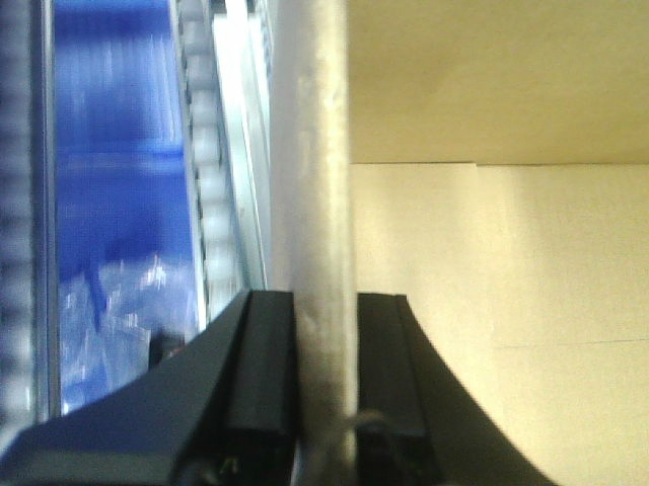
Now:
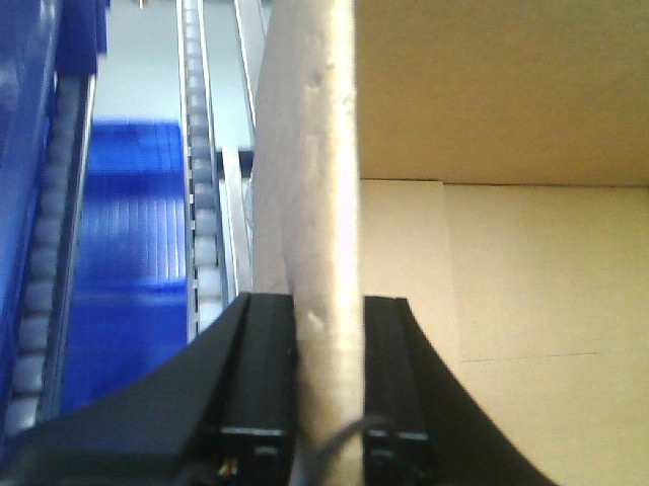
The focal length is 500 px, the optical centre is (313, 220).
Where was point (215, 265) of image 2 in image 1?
[221, 160]
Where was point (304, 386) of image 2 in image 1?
moved
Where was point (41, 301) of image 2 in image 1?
[12, 211]
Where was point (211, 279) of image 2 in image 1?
[217, 179]
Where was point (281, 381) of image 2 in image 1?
on the gripper
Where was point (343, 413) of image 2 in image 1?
moved
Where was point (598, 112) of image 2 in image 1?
out of view
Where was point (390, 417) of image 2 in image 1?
on the gripper
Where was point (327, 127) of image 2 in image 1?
moved
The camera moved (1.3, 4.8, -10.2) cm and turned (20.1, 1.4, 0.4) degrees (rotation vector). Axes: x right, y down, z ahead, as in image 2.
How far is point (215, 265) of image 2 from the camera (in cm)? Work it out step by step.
Same point in image 1: (221, 160)
Lens distortion: small
Corrected for the turn = (221, 160) rotated by (-20.1, -1.4, -0.4) degrees = (206, 339)
Disparity in y = 339 − 265 = 74 px
Pixels from centre = 339 − 220 = 119 px
Depth = (focal length × move down − pixels from centre × move ahead) ÷ disparity = (500 × 4.8 − 119 × (-10.2)) ÷ 74 = (2400 − (-1213.8)) ÷ 74 = 3613.8 ÷ 74 = 48.8 cm
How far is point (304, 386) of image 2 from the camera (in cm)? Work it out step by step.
Same point in image 1: it moved, so can't triangulate
Depth ≈ 9.4 cm
